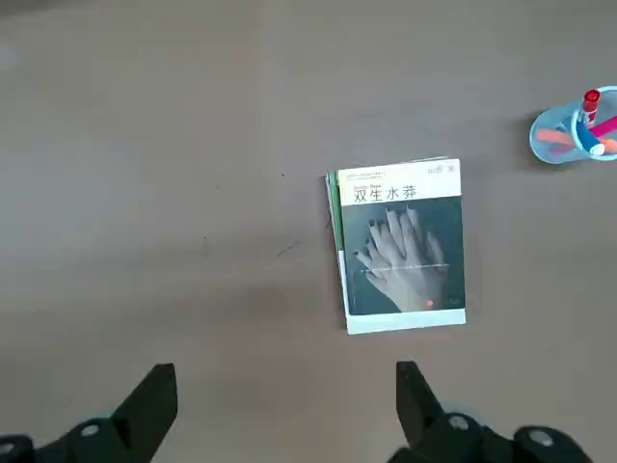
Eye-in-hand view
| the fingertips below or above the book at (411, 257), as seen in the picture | below |
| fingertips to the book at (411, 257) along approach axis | 14.6 inches |
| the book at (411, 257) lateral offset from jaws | right: 5.9 inches |
